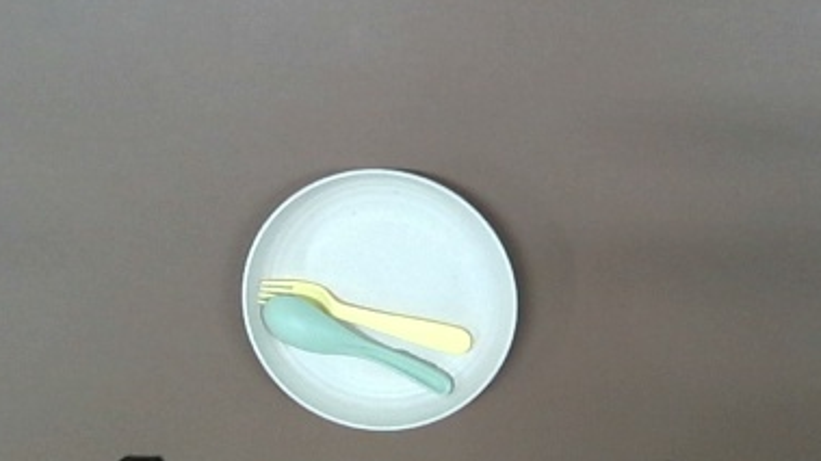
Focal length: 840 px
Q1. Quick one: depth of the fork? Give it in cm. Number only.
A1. 63.1

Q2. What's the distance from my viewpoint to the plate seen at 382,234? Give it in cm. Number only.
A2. 62.0

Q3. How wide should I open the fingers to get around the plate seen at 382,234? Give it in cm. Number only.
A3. 20.2

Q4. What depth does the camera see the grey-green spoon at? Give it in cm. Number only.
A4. 61.5

